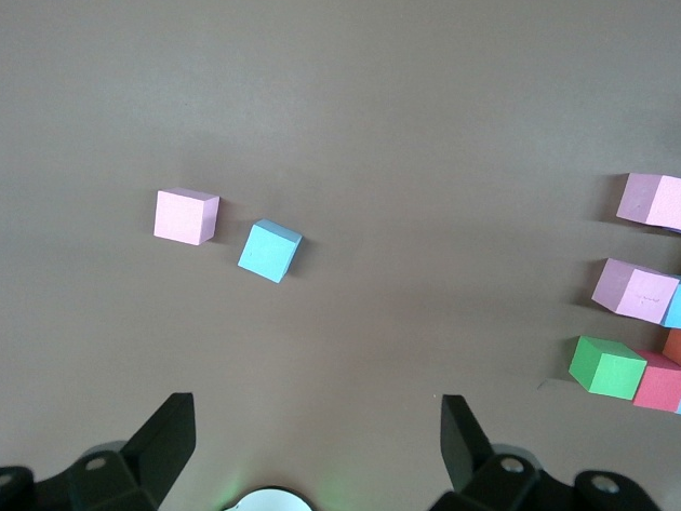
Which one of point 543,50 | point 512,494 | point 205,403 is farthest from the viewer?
point 205,403

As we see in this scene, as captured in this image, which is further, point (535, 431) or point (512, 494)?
point (535, 431)

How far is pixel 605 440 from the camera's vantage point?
64.4 cm

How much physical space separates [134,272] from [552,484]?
2.080ft

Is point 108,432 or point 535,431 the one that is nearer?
point 535,431

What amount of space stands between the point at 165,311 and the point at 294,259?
216mm

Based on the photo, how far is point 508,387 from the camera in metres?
0.632

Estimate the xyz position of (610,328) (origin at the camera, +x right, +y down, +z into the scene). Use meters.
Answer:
(0.395, 0.108, 0.605)

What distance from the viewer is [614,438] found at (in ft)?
2.108

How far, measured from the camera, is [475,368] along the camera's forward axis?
62.8 centimetres

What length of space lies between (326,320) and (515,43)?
44.8 centimetres

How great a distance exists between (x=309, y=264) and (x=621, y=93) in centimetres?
46.8

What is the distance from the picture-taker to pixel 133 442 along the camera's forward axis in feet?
0.379

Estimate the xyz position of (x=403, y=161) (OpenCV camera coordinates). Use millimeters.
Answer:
(85, -127, 568)

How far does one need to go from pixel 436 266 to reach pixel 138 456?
0.520 metres

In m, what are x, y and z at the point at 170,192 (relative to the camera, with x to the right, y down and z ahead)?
(-0.219, -0.081, 0.539)

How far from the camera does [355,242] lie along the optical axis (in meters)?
0.596

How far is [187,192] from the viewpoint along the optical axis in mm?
568

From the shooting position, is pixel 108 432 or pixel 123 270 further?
pixel 108 432

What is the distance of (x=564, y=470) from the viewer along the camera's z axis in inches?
25.93

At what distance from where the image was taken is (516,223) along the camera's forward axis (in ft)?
1.894

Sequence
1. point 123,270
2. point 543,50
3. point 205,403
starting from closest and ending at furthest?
point 543,50
point 123,270
point 205,403

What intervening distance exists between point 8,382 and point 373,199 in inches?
25.93
